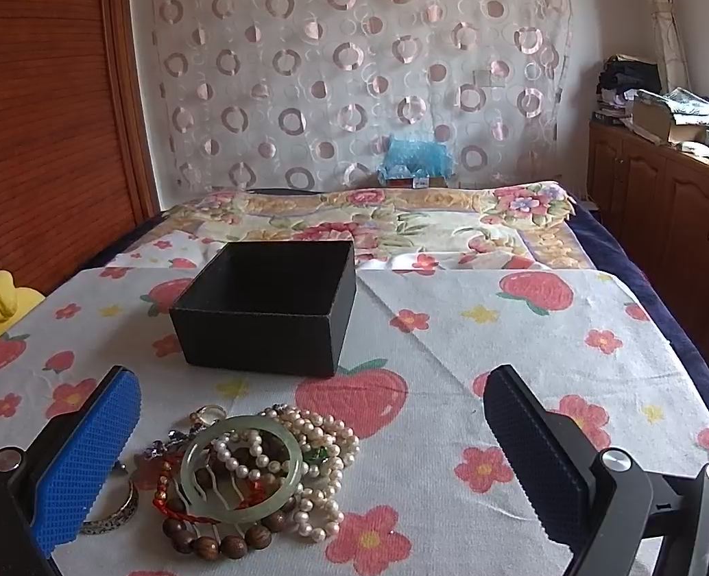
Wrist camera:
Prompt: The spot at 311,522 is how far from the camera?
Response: 20.7 centimetres

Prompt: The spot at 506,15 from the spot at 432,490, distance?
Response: 219.4 centimetres

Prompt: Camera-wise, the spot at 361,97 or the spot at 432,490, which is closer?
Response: the spot at 432,490

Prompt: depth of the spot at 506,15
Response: 169.3 centimetres

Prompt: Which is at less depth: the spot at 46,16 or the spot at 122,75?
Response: the spot at 46,16

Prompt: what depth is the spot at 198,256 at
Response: 112.3 centimetres

